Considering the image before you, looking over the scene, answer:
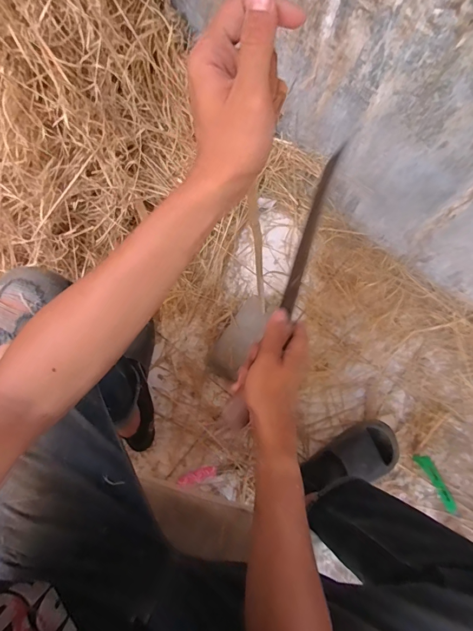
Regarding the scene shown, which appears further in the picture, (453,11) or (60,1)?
(60,1)

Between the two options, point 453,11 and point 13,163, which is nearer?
point 453,11

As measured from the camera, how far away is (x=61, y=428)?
43.0 cm

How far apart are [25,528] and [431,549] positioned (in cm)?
51.2

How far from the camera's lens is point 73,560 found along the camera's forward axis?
429 mm

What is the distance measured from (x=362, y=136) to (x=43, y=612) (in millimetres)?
953

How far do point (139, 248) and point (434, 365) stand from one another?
2.908ft

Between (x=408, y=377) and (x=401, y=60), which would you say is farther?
(x=408, y=377)

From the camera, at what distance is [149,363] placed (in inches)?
35.26

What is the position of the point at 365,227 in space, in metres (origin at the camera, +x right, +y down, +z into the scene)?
(0.366, -0.250, 1.017)

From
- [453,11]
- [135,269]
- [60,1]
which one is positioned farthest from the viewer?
[60,1]

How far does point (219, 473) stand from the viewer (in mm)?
838

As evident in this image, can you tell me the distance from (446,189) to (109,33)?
75.8cm

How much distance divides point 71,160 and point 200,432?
2.218 feet

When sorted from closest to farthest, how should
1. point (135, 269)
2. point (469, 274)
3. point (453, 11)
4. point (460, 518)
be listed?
point (135, 269), point (453, 11), point (460, 518), point (469, 274)

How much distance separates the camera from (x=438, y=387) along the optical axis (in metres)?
0.920

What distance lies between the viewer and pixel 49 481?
0.435 meters

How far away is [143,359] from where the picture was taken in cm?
88.1

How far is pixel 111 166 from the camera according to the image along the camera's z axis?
0.791 metres

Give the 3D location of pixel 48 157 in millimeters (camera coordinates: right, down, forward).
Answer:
(-381, -322, 727)

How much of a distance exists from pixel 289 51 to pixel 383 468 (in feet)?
3.063

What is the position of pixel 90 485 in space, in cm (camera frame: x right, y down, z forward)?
(-18.2, 21.3, 44.6)

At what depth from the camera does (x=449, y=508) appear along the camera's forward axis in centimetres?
81.6
